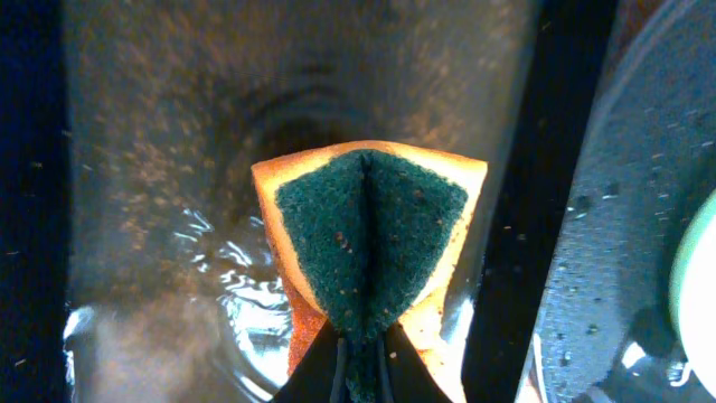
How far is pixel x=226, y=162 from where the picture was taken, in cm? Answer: 14.3
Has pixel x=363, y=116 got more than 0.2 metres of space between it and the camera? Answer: No
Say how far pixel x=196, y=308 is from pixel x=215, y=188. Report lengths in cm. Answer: 5.2
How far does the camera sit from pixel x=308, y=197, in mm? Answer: 82
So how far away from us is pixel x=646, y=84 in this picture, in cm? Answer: 17.4
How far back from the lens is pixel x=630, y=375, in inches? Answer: 8.5
